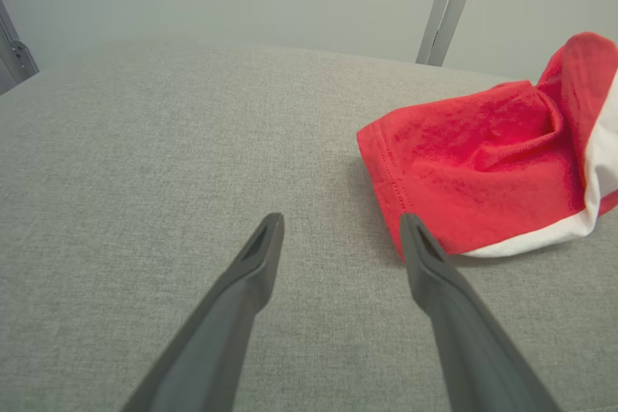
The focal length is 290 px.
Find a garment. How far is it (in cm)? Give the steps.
Location: (508, 160)
Edges: (485, 91), (548, 244)
Size in the image = sqrt((548 - 485)^2 + (244 - 91)^2) = 165 px
Actual size: about 11.3 cm
Distance = focal length * actual size / size in the image = 290 * 11.3 / 165 = 19.9 cm
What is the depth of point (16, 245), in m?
0.153
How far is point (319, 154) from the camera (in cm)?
23.0
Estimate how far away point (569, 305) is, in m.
0.179
